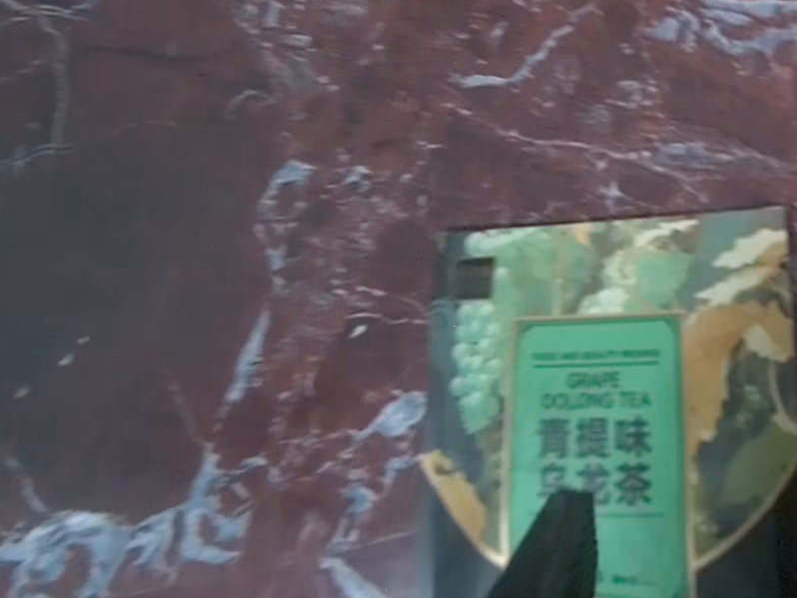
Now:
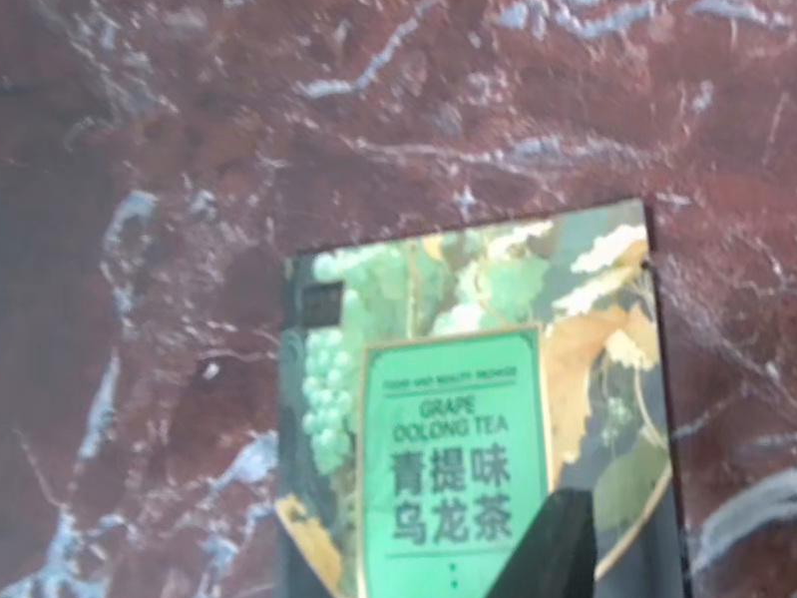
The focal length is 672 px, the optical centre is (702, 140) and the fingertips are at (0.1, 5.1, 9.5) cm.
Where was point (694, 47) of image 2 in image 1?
out of view
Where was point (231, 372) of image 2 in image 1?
[377, 333]
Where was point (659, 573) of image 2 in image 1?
[786, 549]
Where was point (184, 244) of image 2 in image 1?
[337, 212]
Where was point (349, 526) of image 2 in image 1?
[495, 483]
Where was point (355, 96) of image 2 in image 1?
[509, 90]
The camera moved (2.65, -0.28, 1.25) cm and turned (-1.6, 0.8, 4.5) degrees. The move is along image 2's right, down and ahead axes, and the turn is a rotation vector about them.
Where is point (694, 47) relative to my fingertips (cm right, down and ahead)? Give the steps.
In image 1: out of view, so can't triangulate
Estimated depth: about 12.8 cm
Right of the camera: about -0.1 cm
Down from the camera: about -1.6 cm
From the fingertips = (right, down, depth) - fingertips = (-0.1, -1.6, 12.8) - (0.1, 5.1, 9.5) = (-0.2, -6.7, 3.3) cm
Between the fingers? no
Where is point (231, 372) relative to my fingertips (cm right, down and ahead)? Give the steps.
In image 1: (377, 333)
Lens distortion: small
With the camera's turn undone = (377, 333) rotated by (1.6, -0.8, -4.5) degrees = (383, 339)
Shift in x = 383 - 231 = 152 px
Pixels from centre = 383 - 702 = -319 px
Depth = (focal length * move right - pixels from centre * move ahead) / shift = (672 * 2.65 - (-319) * 1.25) / 152 = (1780.8 - (-398.75)) / 152 = 2179.55 / 152 = 14.3 cm
Right of the camera: about -10.0 cm
Down from the camera: about 4.6 cm
From the fingertips = (right, down, depth) - fingertips = (-10.0, 4.6, 14.3) - (0.1, 5.1, 9.5) = (-10.1, -0.5, 4.8) cm
Between the fingers? no
